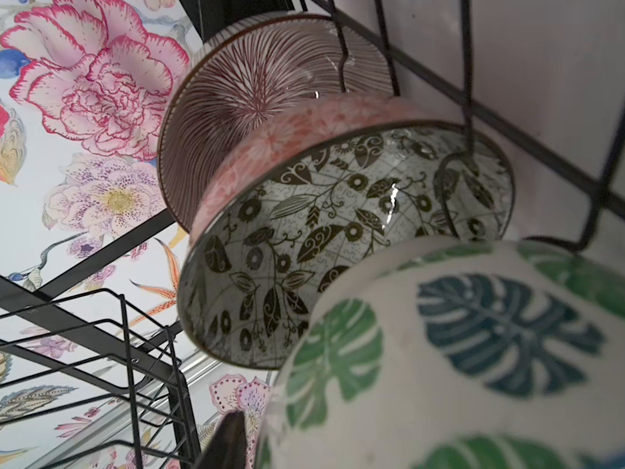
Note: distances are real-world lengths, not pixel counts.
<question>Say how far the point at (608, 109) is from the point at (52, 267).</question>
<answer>495 millimeters.</answer>
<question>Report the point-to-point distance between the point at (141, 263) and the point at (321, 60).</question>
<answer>400 millimeters.</answer>
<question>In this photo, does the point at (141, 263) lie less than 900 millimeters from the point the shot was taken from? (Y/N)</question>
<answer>Y.</answer>
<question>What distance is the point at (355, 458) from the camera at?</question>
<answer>58 millimeters.</answer>
